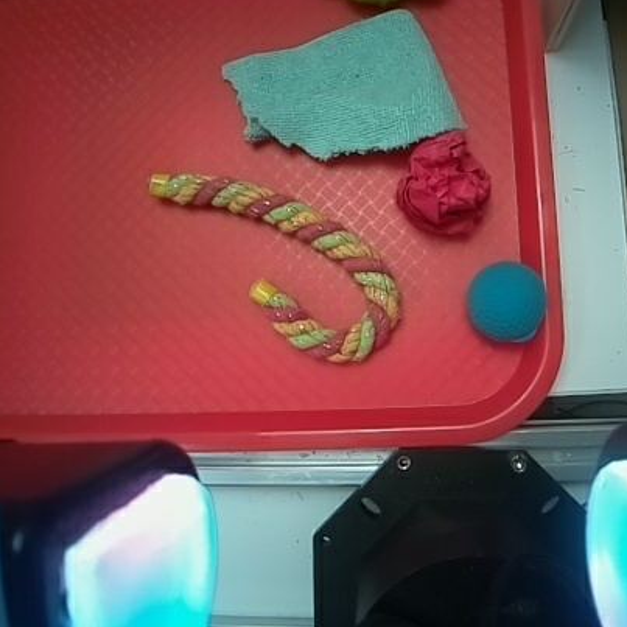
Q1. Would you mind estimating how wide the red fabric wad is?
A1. The width across the red fabric wad works out to 4.8 centimeters.

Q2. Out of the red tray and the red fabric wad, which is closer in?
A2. Of the red tray and the red fabric wad, the one in front from the camera's view is the red fabric wad.

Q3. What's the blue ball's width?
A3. Edge to edge, the blue ball spans 4.2 centimeters.

